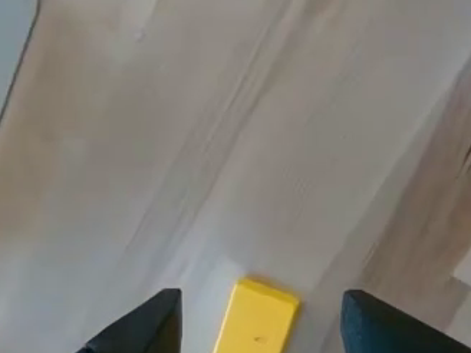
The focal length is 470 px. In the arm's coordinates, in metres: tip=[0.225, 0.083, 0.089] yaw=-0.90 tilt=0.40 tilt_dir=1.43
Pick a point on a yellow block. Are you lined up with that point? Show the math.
Yellow block: pixel (263, 306)
Going straight down, the gripper lands at: (316, 260)
Error right in the picture ≈ -0.021 m
Error up in the picture ≈ -0.020 m
Picture right, in the arm's axes = (cos(yaw), sin(yaw)) = (cos(-0.90), sin(-0.90)) = (0.622, -0.783)
Picture up, in the arm's axes = (-sin(yaw), cos(yaw)) = (0.783, 0.622)
Move = error right × picture right + error up × picture up = -0.021 × (0.622, -0.783) + (-0.020) × (0.783, 0.622) = (-0.029, 0.004) m
New position = tip + move = (0.225, 0.083) + (-0.029, 0.004) = (0.196, 0.087) m
Length of the move = √((-0.029)² + 0.004²) = 0.029 m
Lined up (within 0.02 m)? 0.029 ≥ 0.02, so no
